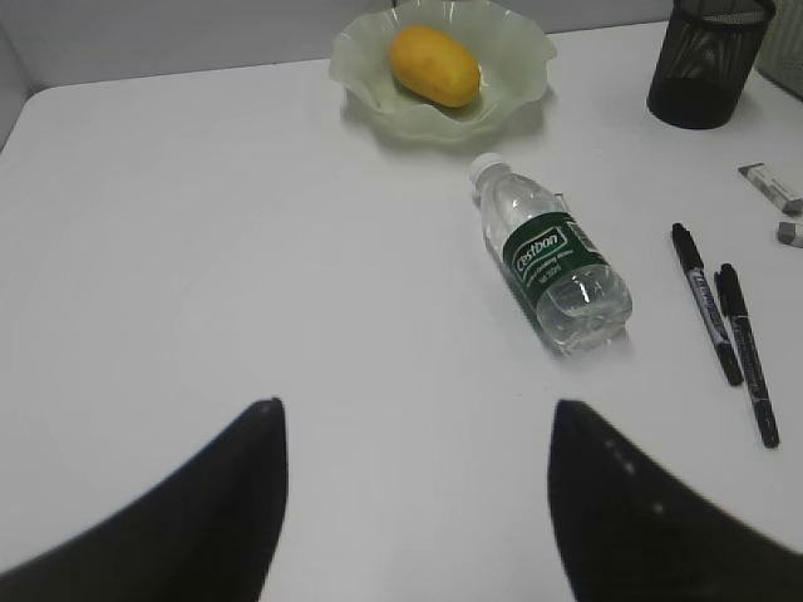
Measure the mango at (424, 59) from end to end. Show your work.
Actual size ≈ 9.6 cm
Endpoints: (393, 41), (477, 91)
Size in pixels = sqrt((477 - 393)^2 + (91 - 41)^2) = 98 px
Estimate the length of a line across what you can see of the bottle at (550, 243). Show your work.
Actual size ≈ 5.4 cm
Endpoints: (508, 269), (578, 227)
Size in pixels = sqrt((578 - 508)^2 + (269 - 227)^2) = 82 px
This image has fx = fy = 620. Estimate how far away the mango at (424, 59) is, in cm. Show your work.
Distance from the camera = focal length * actual size / size in pixels = 620 * 9.6 / 98 = 60.7 cm
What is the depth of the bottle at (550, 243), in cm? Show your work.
Distance from the camera = focal length * actual size / size in pixels = 620 * 5.4 / 82 = 40.8 cm
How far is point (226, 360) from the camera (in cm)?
42.4
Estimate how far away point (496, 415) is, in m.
0.387
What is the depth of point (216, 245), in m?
0.499
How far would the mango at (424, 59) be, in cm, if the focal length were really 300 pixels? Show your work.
Distance from the camera = focal length * actual size / size in pixels = 300 * 9.6 / 98 = 29.4 cm
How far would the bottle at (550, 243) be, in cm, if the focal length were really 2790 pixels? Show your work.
Distance from the camera = focal length * actual size / size in pixels = 2790 * 5.4 / 82 = 183.7 cm
